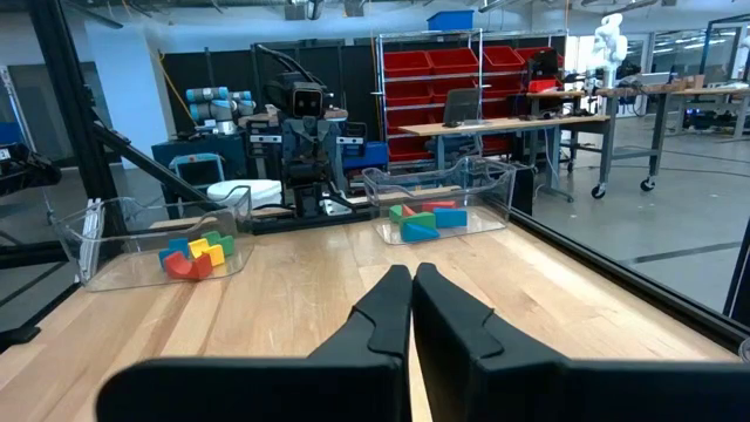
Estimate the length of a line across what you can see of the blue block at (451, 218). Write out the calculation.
Physical span ~ 5.5 cm
Endpoints: (436, 218), (466, 218)
Span in pixels = 466 - 436 = 30 px
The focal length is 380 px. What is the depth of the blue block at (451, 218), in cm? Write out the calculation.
Depth = focal length * physical span / span in pixels = 380 * 5.5 / 30 = 69.7 cm
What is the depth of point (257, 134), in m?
0.565
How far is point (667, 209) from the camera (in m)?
3.049
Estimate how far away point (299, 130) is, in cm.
56.2
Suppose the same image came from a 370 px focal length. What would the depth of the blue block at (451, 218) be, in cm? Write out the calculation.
Depth = focal length * physical span / span in pixels = 370 * 5.5 / 30 = 67.8 cm
